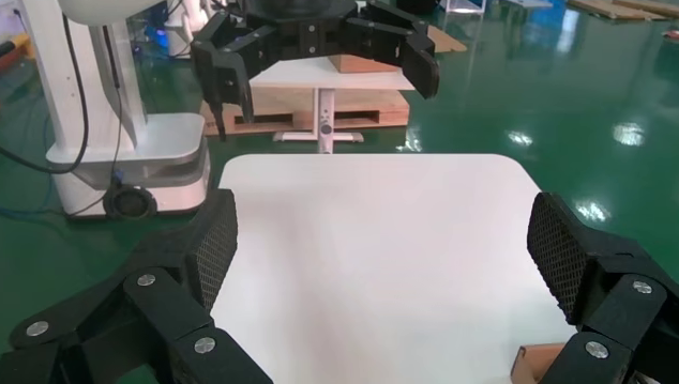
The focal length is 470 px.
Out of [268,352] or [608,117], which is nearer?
[268,352]

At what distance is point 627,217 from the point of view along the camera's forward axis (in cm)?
216.9

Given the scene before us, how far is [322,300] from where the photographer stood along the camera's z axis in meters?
0.631

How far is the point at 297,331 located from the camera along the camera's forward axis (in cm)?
59.1

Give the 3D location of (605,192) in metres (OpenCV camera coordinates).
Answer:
(1.369, 0.000, 2.340)

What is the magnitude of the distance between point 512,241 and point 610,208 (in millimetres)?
1856

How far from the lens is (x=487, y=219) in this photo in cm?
75.8

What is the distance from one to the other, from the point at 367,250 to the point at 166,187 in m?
1.574

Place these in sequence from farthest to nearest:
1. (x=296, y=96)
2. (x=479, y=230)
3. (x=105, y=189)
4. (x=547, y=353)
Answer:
(x=296, y=96), (x=105, y=189), (x=479, y=230), (x=547, y=353)

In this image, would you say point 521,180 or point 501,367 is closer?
point 501,367

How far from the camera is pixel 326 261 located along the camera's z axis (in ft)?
2.267

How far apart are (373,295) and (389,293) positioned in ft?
0.073

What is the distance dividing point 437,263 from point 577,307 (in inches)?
22.16

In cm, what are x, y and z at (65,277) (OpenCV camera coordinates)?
(-105.8, 33.0, 184.9)

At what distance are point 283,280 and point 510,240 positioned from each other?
1.145 feet

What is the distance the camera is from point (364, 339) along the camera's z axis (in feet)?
1.886

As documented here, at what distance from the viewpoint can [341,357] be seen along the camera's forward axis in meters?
0.554

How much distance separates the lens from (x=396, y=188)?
842 millimetres

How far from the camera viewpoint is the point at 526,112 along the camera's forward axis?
10.110ft

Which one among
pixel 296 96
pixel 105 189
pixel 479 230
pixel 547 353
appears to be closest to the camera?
pixel 547 353

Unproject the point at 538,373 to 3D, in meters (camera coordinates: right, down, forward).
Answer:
(0.217, 0.199, 0.506)

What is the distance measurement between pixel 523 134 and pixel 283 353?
264.0 cm

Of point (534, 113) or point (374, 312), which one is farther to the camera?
point (534, 113)
